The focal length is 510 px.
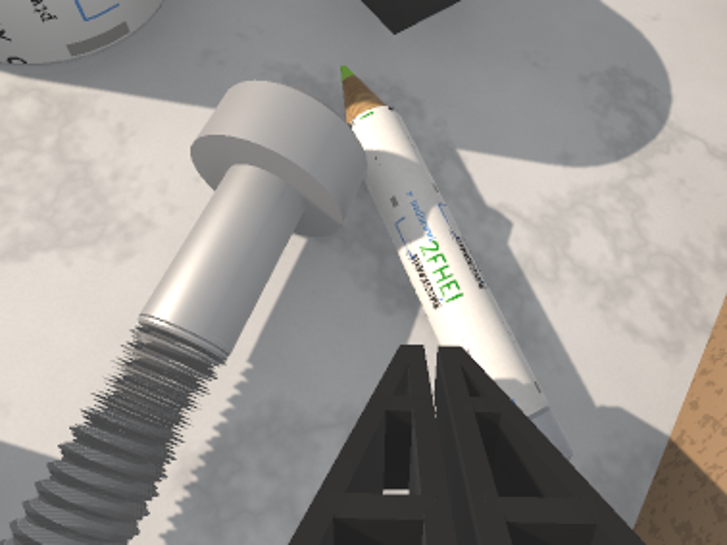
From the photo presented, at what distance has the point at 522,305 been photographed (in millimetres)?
135

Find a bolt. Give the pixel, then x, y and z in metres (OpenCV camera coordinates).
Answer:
(189, 322), at (-0.032, 0.009, 0.095)

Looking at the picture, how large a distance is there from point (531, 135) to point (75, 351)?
0.138 m

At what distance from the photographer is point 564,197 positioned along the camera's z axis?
149 millimetres

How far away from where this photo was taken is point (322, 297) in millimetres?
130

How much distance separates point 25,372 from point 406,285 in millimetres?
90

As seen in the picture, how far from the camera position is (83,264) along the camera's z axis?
125mm

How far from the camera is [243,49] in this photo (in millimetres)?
153

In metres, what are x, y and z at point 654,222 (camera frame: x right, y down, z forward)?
(0.087, -0.015, 0.150)

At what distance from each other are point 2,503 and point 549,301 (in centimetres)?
13.3

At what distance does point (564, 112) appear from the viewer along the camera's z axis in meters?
0.160

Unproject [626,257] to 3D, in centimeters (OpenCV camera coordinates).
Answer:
(7.6, -0.5, 14.4)

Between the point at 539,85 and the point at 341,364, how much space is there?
112mm

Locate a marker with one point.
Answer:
(439, 255)

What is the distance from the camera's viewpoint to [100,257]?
0.414 ft

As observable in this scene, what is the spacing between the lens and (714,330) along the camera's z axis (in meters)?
0.138
